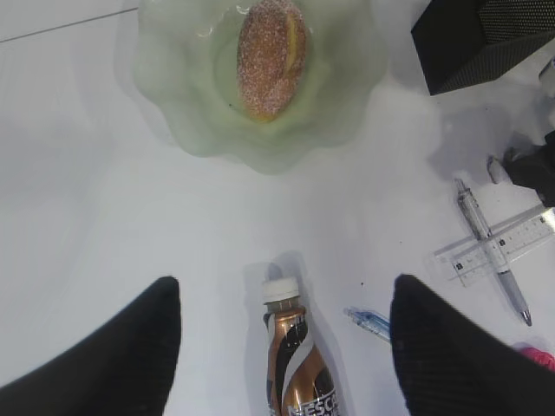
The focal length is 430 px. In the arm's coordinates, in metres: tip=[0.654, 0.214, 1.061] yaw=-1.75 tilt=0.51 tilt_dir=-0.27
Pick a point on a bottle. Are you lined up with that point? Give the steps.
Bottle: pixel (299, 387)
Spot straight below the gripper: (266, 268)
Gap right in the picture ~ 0.027 m
Gap up in the picture ~ -0.091 m
Picture right, in the arm's axes = (cos(yaw), sin(yaw)) = (cos(-1.75), sin(-1.75)) = (-0.178, -0.984)
Picture up, in the arm's axes = (-sin(yaw), cos(yaw)) = (0.984, -0.178)
Move = gap right * picture right + gap up * picture up = 0.027 * (-0.178, -0.984) + (-0.091) * (0.984, -0.178) = (-0.094, -0.010) m
Goal = tip + move = (0.654, 0.214) + (-0.094, -0.010) = (0.560, 0.204) m
Length of the move = sqrt((-0.094)**2 + (-0.010)**2) = 0.095 m
Lined up (within 0.02 m)? 0.095 >= 0.02, so no
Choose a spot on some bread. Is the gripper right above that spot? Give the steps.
Bread: pixel (272, 38)
Spot straight below the gripper: (266, 268)
Gap right in the picture ~ 0.003 m
Gap up in the picture ~ 0.194 m
Picture right, in the arm's axes = (cos(yaw), sin(yaw)) = (cos(-1.75), sin(-1.75)) = (-0.178, -0.984)
Picture up, in the arm's axes = (-sin(yaw), cos(yaw)) = (0.984, -0.178)
Move = gap right * picture right + gap up * picture up = 0.003 * (-0.178, -0.984) + 0.194 * (0.984, -0.178) = (0.190, -0.037) m
Goal = tip + move = (0.654, 0.214) + (0.190, -0.037) = (0.844, 0.177) m
Length of the move = sqrt(0.190**2 + (-0.037)**2) = 0.194 m
Lined up (within 0.02 m)? 0.194 >= 0.02, so no
